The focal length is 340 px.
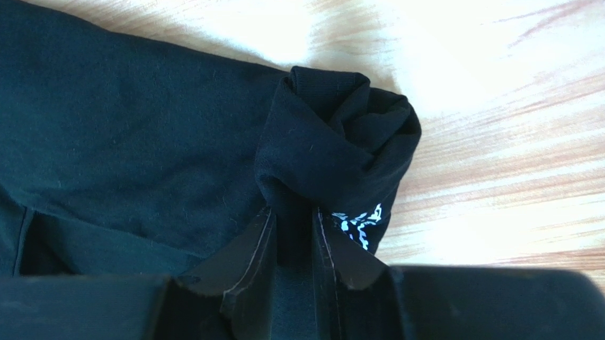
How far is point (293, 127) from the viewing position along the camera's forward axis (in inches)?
5.19

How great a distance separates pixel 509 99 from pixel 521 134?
0.69 inches

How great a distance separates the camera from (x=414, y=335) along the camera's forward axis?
1.20 inches

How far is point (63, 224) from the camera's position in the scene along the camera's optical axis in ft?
0.653

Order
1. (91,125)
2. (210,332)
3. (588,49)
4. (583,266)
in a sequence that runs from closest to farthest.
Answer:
(210,332), (588,49), (91,125), (583,266)

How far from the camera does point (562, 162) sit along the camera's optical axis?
0.493 ft

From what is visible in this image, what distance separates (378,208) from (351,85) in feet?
0.175

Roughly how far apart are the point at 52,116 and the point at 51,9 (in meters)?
0.045

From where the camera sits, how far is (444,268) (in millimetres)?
35

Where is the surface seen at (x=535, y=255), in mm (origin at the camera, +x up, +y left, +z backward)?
(-43, -119, -175)

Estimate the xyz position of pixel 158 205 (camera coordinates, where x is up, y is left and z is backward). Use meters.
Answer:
(-0.018, 0.073, -0.170)

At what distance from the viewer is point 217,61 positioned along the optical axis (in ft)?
0.471

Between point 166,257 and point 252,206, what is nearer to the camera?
point 252,206

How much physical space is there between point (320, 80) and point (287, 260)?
7.7 centimetres

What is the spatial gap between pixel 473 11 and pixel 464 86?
28 mm

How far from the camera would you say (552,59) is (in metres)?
0.132

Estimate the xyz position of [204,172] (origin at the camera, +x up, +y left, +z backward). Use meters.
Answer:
(-0.001, 0.047, -0.162)

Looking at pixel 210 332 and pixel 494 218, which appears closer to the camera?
pixel 210 332

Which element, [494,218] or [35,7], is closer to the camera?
[35,7]

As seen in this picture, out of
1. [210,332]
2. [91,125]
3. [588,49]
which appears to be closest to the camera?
[210,332]

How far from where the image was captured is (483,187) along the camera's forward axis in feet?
0.530

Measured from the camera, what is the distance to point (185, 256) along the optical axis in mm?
195

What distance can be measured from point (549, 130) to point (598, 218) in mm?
54
